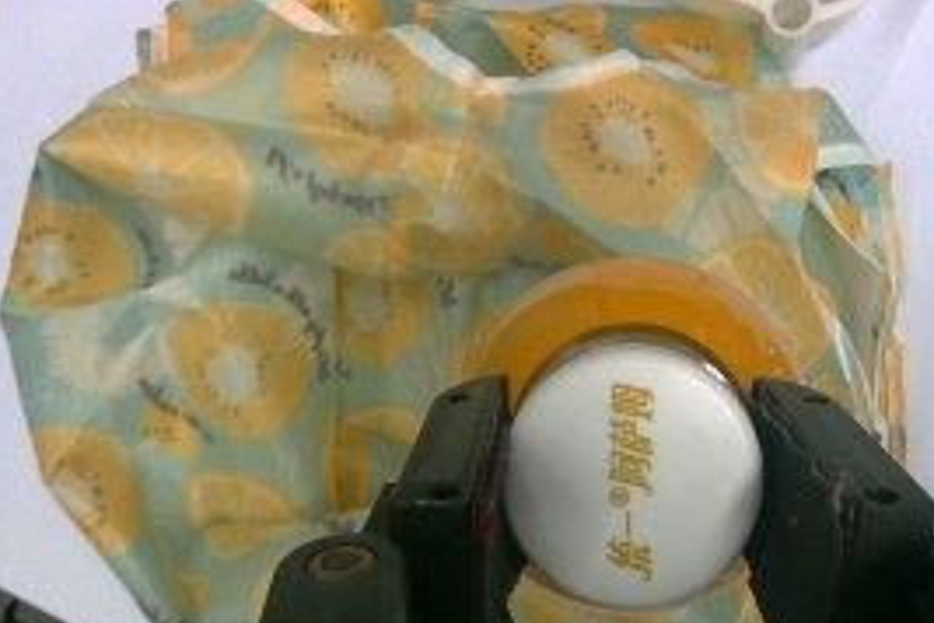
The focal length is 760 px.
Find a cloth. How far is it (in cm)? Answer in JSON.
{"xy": [309, 197], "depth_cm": 22.5}
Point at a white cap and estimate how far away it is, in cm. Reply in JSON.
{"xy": [634, 456], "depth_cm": 9.2}
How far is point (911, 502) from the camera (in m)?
0.074
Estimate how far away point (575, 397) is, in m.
0.092
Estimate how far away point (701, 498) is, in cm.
9.2
